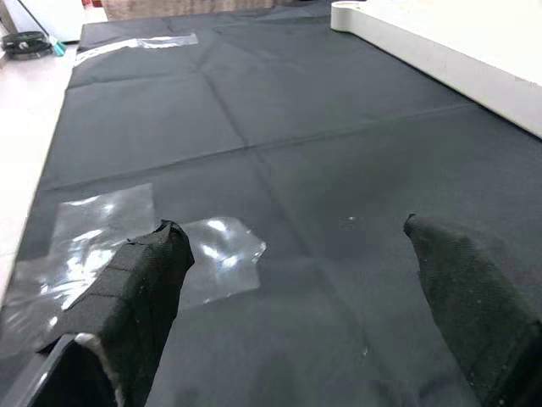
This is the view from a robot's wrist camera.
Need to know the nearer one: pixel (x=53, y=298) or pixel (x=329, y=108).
Pixel (x=53, y=298)
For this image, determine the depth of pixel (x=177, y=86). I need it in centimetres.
About 39.7 cm
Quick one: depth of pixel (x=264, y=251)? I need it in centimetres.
About 19.9 cm
